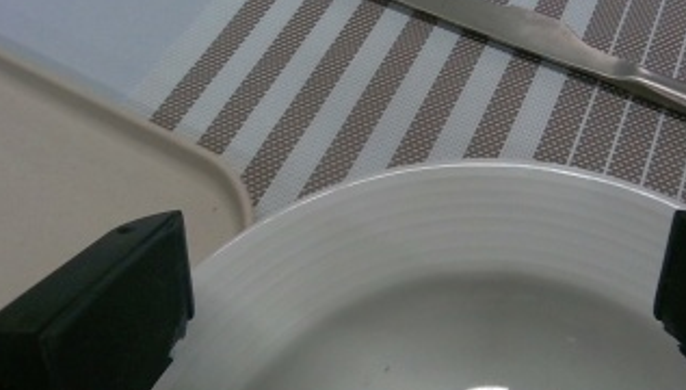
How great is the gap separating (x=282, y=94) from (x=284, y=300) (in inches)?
3.59

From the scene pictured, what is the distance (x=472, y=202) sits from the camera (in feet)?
0.409

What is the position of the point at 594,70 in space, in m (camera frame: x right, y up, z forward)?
(0.095, 0.047, 0.170)

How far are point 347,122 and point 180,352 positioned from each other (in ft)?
0.320

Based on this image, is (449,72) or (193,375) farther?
(449,72)

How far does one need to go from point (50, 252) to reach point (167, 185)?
43 millimetres

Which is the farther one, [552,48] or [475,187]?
[552,48]

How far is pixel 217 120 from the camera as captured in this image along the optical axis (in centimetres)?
18.2

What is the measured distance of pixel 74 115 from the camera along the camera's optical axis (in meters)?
0.185

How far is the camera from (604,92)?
0.171 meters

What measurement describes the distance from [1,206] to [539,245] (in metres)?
0.178

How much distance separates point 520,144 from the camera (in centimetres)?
16.5

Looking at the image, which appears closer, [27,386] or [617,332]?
[27,386]

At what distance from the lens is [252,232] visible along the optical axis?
0.408 ft

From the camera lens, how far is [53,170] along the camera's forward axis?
0.176 metres

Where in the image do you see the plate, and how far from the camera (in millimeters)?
(483, 295), 127 millimeters

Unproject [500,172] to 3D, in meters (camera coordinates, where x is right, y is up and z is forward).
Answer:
(0.043, 0.006, 0.124)

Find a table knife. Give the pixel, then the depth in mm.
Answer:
(589, 53), 174 mm

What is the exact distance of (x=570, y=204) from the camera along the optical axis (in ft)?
0.395
